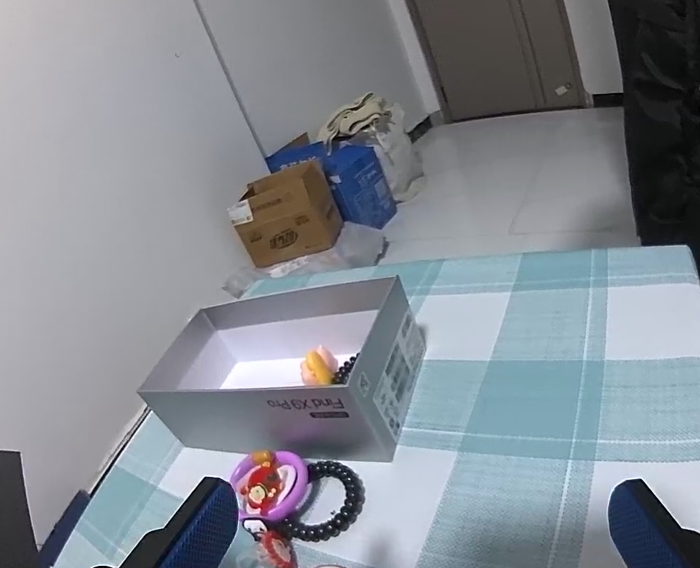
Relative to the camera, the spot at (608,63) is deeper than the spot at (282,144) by 0.31 m.
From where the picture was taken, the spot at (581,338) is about 0.25 m away.
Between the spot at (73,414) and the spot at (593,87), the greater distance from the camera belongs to the spot at (593,87).
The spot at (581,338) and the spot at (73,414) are 1.08 m apart.
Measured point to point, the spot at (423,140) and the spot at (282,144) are 1.10 m apart.
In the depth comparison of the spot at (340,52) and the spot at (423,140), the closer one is the spot at (340,52).
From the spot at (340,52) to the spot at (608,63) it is 1.36 m.
